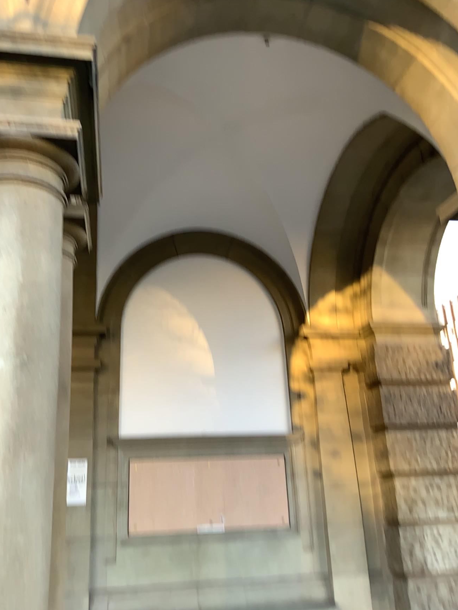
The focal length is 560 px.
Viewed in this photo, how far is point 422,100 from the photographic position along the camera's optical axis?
13.1 ft

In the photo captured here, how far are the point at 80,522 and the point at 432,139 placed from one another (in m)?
3.50

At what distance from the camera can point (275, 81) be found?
467 centimetres

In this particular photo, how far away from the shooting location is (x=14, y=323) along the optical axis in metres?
2.00

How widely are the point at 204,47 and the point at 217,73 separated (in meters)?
0.33

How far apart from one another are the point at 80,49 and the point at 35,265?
98 centimetres

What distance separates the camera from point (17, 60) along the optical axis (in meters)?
2.34

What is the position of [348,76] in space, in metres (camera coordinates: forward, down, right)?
(4.50, -1.85, 0.97)

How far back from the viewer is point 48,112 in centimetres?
237

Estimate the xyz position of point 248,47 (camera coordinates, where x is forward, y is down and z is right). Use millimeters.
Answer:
(4352, -2022, 155)

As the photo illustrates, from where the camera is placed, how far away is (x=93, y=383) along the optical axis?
9.35 feet

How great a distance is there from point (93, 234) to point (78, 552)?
1611 millimetres

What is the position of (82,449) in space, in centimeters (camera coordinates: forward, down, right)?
(274, 71, -72)

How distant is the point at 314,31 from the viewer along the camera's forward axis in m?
4.09

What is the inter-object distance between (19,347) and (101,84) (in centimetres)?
207

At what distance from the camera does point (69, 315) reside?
2961mm

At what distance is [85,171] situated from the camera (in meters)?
2.77

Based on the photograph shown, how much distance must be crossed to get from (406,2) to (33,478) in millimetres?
3620
